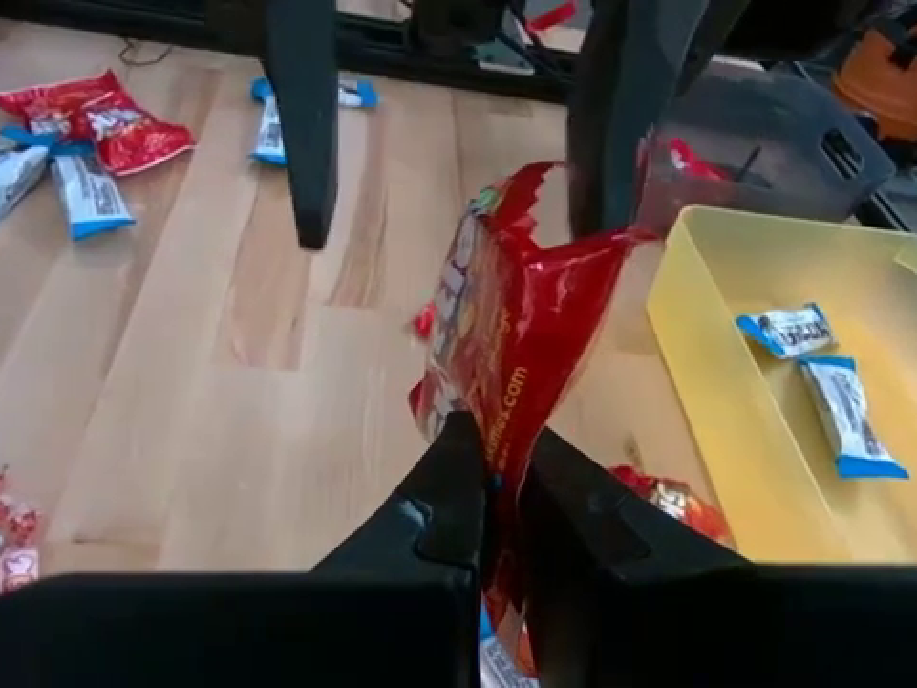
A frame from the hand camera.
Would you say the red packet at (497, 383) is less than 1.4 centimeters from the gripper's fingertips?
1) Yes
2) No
2) No

